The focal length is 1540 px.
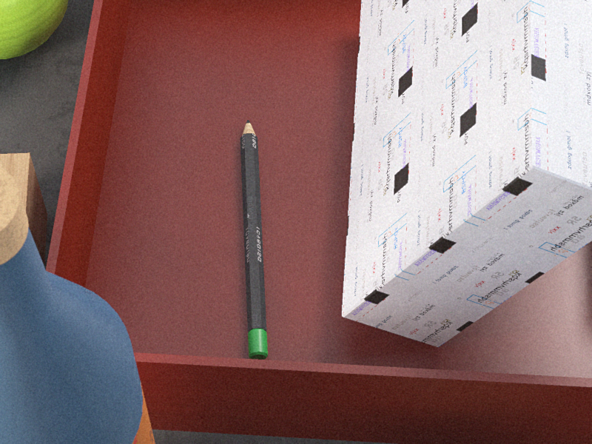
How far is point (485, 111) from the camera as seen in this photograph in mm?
689

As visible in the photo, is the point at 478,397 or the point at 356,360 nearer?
the point at 478,397

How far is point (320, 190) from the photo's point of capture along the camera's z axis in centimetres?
83.2

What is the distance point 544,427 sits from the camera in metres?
0.73

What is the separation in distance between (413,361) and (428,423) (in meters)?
0.05

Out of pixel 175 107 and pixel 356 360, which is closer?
pixel 356 360

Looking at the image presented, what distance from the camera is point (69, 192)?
0.75 meters

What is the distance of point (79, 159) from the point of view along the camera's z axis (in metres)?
0.77

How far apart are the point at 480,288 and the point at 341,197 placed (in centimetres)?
12.9

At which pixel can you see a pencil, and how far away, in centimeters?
(253, 245), 80.4 centimeters

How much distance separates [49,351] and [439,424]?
0.26 metres

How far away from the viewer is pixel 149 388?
2.370 ft

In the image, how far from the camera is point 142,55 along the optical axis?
34.74 inches

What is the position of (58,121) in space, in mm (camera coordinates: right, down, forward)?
(-133, -56, 862)

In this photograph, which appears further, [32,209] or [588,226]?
[32,209]

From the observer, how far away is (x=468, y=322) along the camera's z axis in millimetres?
755

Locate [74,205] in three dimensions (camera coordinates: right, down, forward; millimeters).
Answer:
(-110, -8, 763)

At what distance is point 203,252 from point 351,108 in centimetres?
12.3
